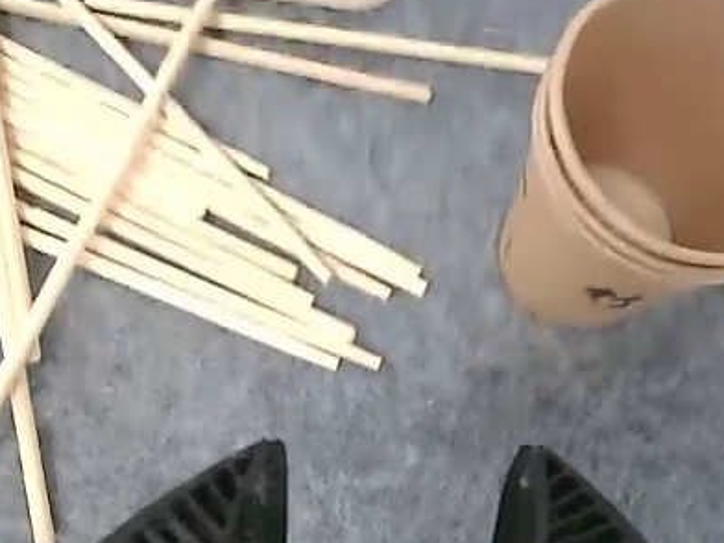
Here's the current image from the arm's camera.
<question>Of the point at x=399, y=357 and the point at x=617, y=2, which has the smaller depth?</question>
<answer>the point at x=617, y=2</answer>
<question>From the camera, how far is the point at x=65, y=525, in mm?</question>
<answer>249 mm</answer>
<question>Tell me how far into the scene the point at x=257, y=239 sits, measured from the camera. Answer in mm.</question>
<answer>282 mm</answer>
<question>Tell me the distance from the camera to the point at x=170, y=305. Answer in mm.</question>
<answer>273 mm</answer>
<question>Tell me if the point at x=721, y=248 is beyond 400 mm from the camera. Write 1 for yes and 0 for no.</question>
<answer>0</answer>
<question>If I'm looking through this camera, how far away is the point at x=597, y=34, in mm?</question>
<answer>210 mm</answer>
